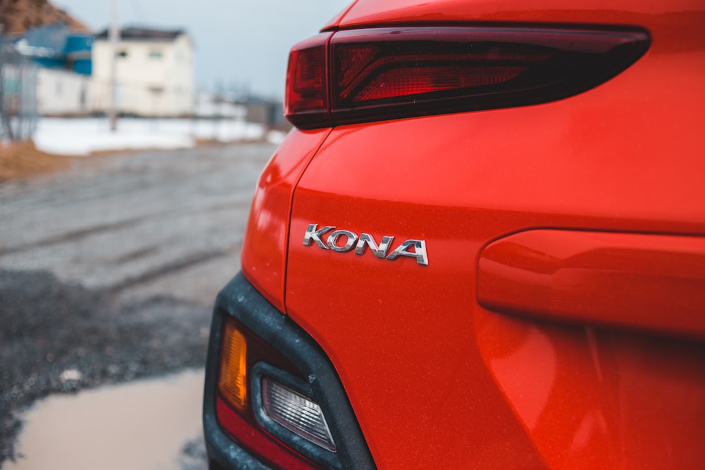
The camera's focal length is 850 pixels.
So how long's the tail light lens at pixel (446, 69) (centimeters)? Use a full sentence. Taking its longest dimension, the tail light lens at pixel (446, 69) measures about 39.7 cm.
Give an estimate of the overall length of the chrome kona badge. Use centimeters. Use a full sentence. In real life, the chrome kona badge is about 14.1 cm long.
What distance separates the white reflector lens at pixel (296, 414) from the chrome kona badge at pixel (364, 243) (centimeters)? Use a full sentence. The real-world distance between the white reflector lens at pixel (296, 414) and the chrome kona badge at pixel (364, 243) is approximately 25.1 cm.
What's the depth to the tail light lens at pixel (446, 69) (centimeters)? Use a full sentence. In camera coordinates, the tail light lens at pixel (446, 69) has a depth of 94.9 cm.
